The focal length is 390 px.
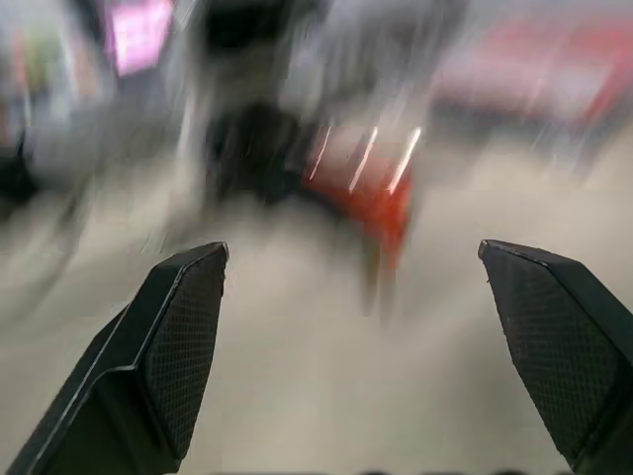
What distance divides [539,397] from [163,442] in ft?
0.24

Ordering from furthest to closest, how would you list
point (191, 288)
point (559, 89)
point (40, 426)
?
point (559, 89)
point (191, 288)
point (40, 426)

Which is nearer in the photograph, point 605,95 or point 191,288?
point 191,288

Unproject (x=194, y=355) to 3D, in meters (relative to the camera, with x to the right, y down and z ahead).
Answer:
(-0.023, 0.024, 0.077)

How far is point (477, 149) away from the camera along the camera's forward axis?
38.8 centimetres

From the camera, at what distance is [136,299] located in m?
0.07

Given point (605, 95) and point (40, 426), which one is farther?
point (605, 95)

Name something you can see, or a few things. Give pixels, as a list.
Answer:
- holder [384, 198]

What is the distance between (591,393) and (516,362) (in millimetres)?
25

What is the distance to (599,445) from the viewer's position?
0.203ft

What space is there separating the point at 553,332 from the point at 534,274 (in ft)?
0.04

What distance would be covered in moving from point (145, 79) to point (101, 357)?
203 mm

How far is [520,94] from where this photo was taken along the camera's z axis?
364 mm

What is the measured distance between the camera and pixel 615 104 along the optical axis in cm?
35.9

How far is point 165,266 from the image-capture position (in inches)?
3.08

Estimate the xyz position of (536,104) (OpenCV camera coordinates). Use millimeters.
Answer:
(202, -119, 355)

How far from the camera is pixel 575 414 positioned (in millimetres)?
67

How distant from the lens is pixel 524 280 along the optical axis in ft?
0.27
